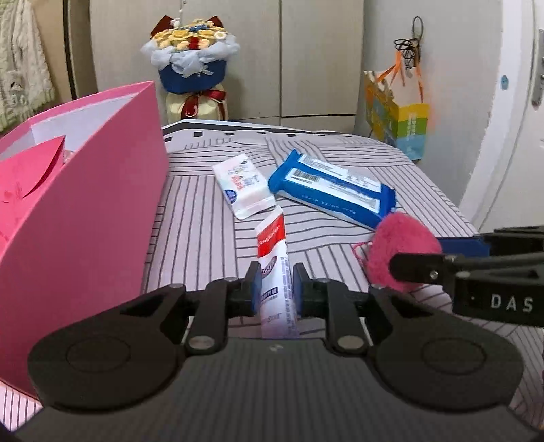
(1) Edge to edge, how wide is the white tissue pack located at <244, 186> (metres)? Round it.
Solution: 0.04 metres.
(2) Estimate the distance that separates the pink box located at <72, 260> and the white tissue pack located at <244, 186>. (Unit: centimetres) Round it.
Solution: 17 centimetres.
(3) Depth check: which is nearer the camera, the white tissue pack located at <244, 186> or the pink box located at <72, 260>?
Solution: The pink box.
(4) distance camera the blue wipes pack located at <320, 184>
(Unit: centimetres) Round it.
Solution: 23 centimetres.
